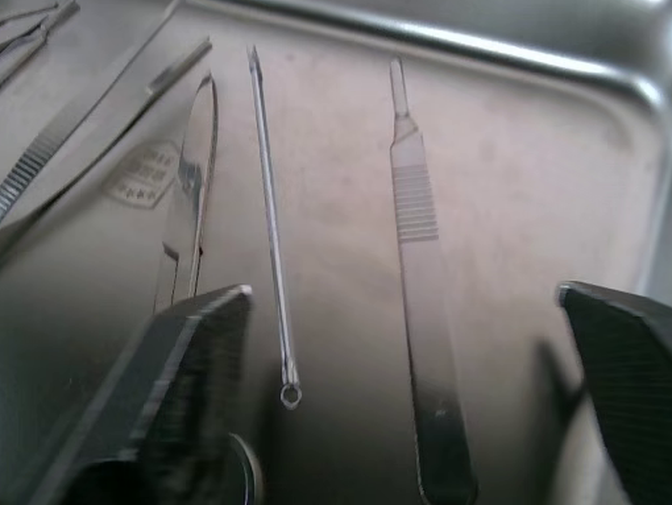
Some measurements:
Need the closer of the thin probe near [273, 220] and the spot at pixel [488, 66] to the camera. The thin probe near [273, 220]
What distance is the spot at pixel [355, 346] from the camera at? 113mm
From this vantage point, how far off is the spot at pixel [617, 62]? 143mm
Which one is more in the foreground, the spot at pixel [78, 176] or the spot at pixel [431, 216]? The spot at pixel [431, 216]
